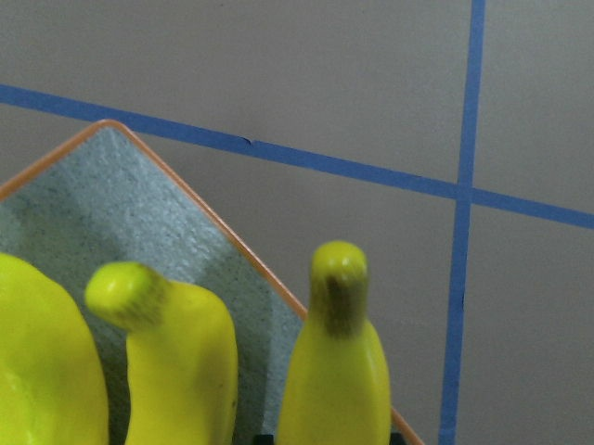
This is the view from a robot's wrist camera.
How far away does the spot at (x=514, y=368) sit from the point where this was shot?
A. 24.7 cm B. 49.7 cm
A.
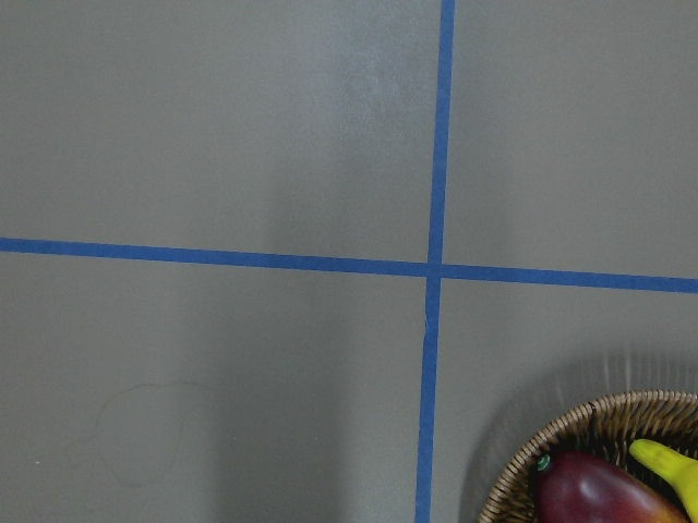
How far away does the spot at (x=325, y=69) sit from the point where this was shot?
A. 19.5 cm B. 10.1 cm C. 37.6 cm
C.
